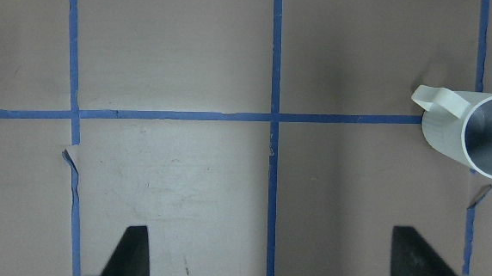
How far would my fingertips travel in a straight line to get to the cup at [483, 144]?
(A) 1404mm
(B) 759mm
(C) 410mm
(C)
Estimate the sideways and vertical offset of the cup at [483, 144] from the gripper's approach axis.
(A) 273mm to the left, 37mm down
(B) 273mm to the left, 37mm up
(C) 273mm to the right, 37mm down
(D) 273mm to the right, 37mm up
(C)
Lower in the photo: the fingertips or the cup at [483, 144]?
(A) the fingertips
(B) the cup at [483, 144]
(A)
